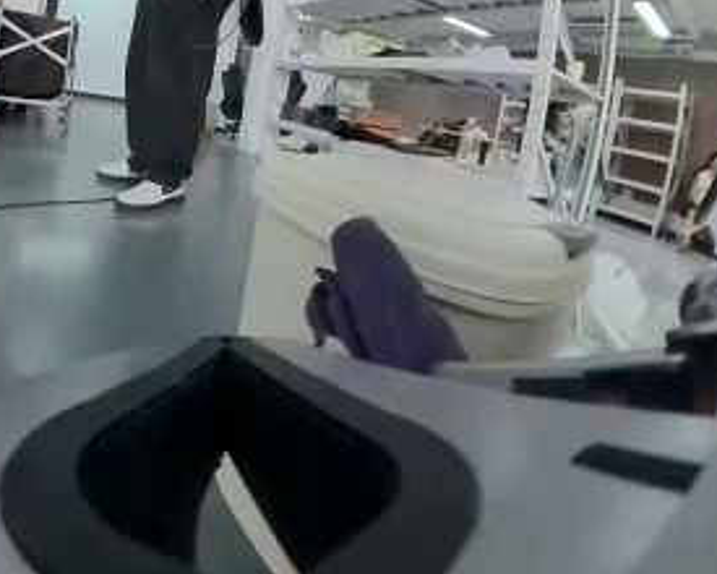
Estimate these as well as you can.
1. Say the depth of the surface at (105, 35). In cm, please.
374.9
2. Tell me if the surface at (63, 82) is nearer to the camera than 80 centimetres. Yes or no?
No
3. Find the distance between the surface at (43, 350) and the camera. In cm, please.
52.9
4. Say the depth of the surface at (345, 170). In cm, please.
30.6
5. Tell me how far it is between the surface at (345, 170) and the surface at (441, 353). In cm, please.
16.8
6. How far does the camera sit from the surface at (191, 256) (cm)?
102.2
